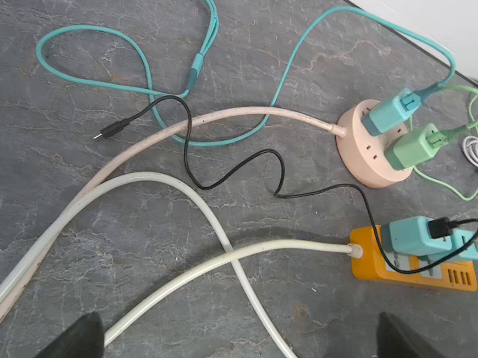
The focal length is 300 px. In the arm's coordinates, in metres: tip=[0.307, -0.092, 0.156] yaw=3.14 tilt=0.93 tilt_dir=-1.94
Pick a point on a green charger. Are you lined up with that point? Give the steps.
Green charger: pixel (411, 150)
Going straight down, the gripper lands at: (152, 304)
Offset right in the image ≈ 0.249 m
Offset up in the image ≈ 0.135 m
Image right, in the arm's axes = (cos(yaw), sin(yaw)) = (cos(3.14), sin(3.14)) = (-1.000, 0.002)
Image up, in the arm's axes = (-sin(yaw), cos(yaw)) = (-0.002, -1.000)
Move = offset right * image right + offset up * image up = 0.249 * (-1.000, 0.002) + 0.135 * (-0.002, -1.000) = (-0.249, -0.135) m
Target = tip + move = (0.307, -0.092) + (-0.249, -0.135) = (0.058, -0.227) m
Length of the move = sqrt((-0.249)^2 + (-0.135)^2) = 0.283 m
Lined up (within 0.02 m)? 0.283 >= 0.02, so no
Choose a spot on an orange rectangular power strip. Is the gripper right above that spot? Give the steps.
Orange rectangular power strip: pixel (369, 271)
Going straight down, the gripper lands at: (152, 304)
Offset right in the image ≈ 0.203 m
Offset up in the image ≈ 0.022 m
Image right, in the arm's axes = (cos(yaw), sin(yaw)) = (cos(3.14), sin(3.14)) = (-1.000, 0.002)
Image up, in the arm's axes = (-sin(yaw), cos(yaw)) = (-0.002, -1.000)
Move = offset right * image right + offset up * image up = 0.203 * (-1.000, 0.002) + 0.022 * (-0.002, -1.000) = (-0.203, -0.022) m
Target = tip + move = (0.307, -0.092) + (-0.203, -0.022) = (0.104, -0.114) m
Length of the move = sqrt((-0.203)^2 + (-0.022)^2) = 0.204 m
Lined up (within 0.02 m)? 0.204 >= 0.02, so no
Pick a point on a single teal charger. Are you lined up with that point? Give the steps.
Single teal charger: pixel (387, 112)
Going straight down, the gripper lands at: (152, 304)
Offset right in the image ≈ 0.220 m
Offset up in the image ≈ 0.170 m
Image right, in the arm's axes = (cos(yaw), sin(yaw)) = (cos(3.14), sin(3.14)) = (-1.000, 0.002)
Image up, in the arm's axes = (-sin(yaw), cos(yaw)) = (-0.002, -1.000)
Move = offset right * image right + offset up * image up = 0.220 * (-1.000, 0.002) + 0.170 * (-0.002, -1.000) = (-0.220, -0.170) m
Target = tip + move = (0.307, -0.092) + (-0.220, -0.170) = (0.087, -0.262) m
Length of the move = sqrt((-0.220)^2 + (-0.170)^2) = 0.278 m
Lined up (within 0.02 m)? 0.278 >= 0.02, so no
